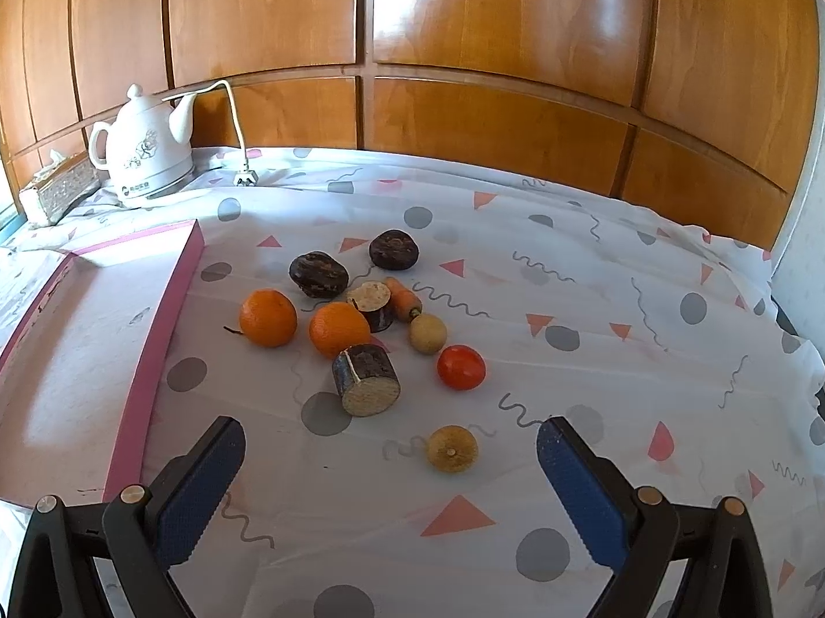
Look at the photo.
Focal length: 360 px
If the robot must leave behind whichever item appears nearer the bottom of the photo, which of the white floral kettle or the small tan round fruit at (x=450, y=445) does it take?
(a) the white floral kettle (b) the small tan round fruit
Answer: a
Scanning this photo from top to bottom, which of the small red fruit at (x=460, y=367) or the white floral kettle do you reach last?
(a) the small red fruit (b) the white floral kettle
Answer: a
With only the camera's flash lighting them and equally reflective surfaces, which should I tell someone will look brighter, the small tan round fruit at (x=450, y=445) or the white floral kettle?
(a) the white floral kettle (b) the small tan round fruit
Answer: b
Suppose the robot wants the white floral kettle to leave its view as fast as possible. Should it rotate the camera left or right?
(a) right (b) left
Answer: a
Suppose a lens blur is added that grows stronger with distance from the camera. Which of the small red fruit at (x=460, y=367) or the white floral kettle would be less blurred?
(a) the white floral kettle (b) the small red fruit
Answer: b
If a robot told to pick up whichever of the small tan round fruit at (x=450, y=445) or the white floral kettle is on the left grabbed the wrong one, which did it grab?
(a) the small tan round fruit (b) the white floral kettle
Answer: a
